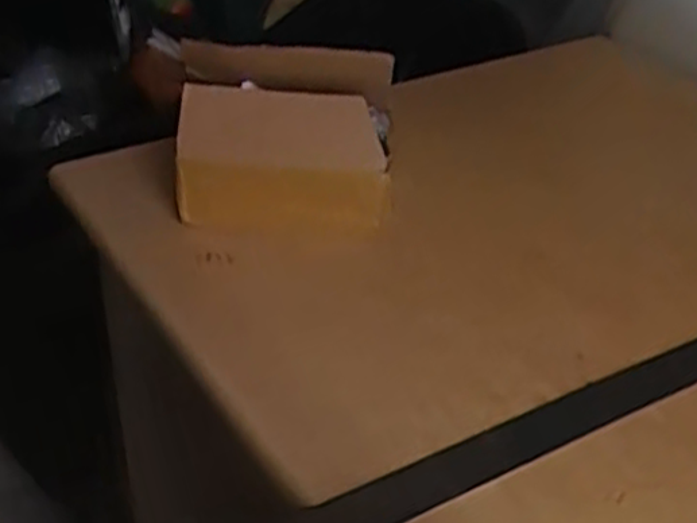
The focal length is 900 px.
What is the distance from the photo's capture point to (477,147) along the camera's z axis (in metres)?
0.73

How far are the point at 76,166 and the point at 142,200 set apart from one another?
63mm

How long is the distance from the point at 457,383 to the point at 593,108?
1.362 ft

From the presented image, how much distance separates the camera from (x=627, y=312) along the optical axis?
1.858 feet

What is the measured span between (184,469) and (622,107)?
0.50 meters

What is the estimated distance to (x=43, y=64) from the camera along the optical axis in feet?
5.23

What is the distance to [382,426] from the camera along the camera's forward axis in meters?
0.48

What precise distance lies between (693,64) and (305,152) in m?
0.44

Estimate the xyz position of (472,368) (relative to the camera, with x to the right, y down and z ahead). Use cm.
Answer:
(7.1, 6.1, 51.3)

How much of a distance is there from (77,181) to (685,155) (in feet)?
1.65

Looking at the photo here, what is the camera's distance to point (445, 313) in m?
0.56

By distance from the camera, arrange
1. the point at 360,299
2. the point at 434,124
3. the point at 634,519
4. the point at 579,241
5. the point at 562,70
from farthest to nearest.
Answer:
the point at 562,70 → the point at 434,124 → the point at 579,241 → the point at 360,299 → the point at 634,519

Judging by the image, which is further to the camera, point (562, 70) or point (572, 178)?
point (562, 70)

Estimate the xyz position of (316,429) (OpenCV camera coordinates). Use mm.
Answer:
(-17, 86, 463)

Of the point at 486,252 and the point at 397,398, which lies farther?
the point at 486,252

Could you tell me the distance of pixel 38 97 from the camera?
1605 millimetres

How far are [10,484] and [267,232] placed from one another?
1.09m

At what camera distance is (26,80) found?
1.59 metres

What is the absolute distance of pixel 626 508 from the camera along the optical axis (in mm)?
429

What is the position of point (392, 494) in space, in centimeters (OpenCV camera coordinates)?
(2.2, 11.3, 43.7)

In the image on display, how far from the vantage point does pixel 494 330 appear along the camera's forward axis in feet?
1.79

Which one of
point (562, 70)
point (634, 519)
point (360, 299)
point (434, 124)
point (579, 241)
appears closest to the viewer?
point (634, 519)

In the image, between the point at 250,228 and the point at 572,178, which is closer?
the point at 250,228
